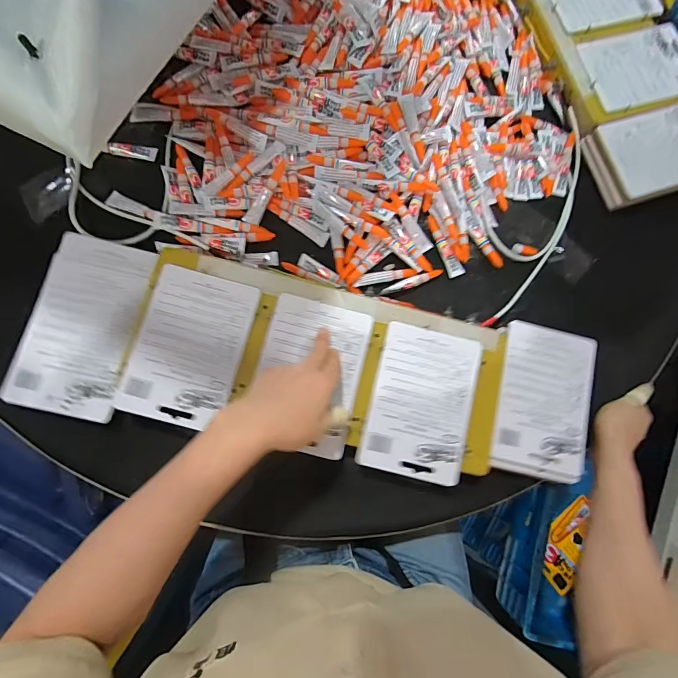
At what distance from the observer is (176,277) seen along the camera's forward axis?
438mm

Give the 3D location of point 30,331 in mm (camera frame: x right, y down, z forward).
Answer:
(-334, -7, 432)

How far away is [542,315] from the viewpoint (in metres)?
0.50

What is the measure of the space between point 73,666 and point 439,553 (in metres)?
0.41

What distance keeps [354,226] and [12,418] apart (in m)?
0.45

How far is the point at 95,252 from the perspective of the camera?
0.46 m

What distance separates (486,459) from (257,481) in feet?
0.86

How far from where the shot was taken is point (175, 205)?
0.48 m

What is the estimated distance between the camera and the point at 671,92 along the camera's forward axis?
1.769 feet

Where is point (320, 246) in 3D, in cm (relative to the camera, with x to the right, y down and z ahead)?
(-2.3, -11.6, 49.5)

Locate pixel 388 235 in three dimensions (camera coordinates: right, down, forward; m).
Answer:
(0.063, -0.131, 0.492)

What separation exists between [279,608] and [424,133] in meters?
0.56

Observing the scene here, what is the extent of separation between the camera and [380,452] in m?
0.41

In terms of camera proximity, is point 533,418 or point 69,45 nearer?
point 69,45

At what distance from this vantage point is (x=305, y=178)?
1.612 feet

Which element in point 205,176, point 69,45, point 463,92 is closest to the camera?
point 69,45

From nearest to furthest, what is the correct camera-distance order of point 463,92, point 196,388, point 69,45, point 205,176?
1. point 69,45
2. point 196,388
3. point 205,176
4. point 463,92

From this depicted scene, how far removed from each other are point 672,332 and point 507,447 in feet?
1.05

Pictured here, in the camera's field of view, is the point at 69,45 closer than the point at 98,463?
Yes

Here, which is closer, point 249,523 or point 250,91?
point 249,523

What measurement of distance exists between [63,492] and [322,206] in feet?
1.61

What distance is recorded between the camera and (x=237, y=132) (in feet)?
1.63

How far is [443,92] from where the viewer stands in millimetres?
540
